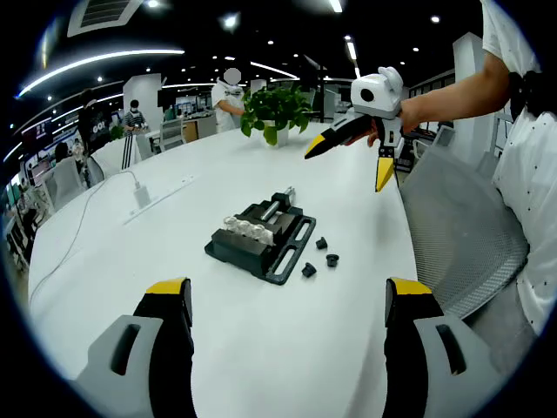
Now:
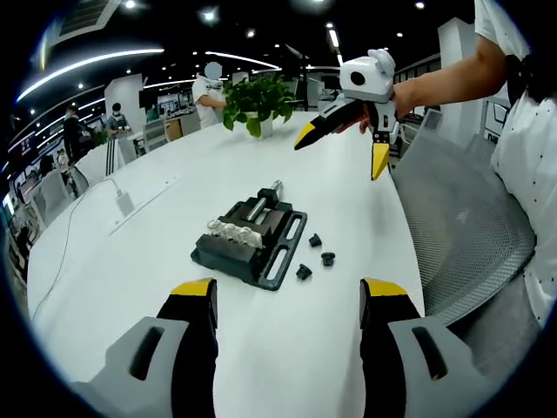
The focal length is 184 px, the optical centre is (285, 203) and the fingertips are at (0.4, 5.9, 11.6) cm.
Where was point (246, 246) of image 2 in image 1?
[258, 243]
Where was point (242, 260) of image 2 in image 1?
[254, 255]
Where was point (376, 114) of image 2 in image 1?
[383, 129]
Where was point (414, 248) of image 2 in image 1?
[414, 256]
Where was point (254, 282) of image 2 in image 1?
[262, 276]
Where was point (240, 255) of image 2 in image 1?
[252, 250]
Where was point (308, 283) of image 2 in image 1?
[312, 280]
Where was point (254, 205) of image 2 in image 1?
[268, 207]
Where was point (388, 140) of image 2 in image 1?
[393, 155]
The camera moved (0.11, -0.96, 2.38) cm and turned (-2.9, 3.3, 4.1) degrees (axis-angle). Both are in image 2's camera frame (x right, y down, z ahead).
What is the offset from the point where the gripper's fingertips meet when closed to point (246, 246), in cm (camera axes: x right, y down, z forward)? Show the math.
Same point in image 1: (258, 243)
Lens distortion: too large to triangulate
Estimated depth ≈ 20.1 cm
Right of the camera ≈ -4.4 cm
Down from the camera ≈ 4.9 cm
Offset = (right, down, depth) - fingertips = (-4.4, 4.9, 20.1) - (0.4, 5.9, 11.6) = (-4.8, -1.0, 8.5) cm
If I closed now, would that point be between the fingertips? no
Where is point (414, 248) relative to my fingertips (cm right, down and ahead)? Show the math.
Same point in image 1: (414, 256)
Lens distortion: too large to triangulate
Estimated depth ≈ 25.3 cm
Right of the camera ≈ 22.2 cm
Down from the camera ≈ 7.7 cm
Offset = (right, down, depth) - fingertips = (22.2, 7.7, 25.3) - (0.4, 5.9, 11.6) = (21.8, 1.8, 13.7) cm
If I closed now, would that point be between the fingertips? no
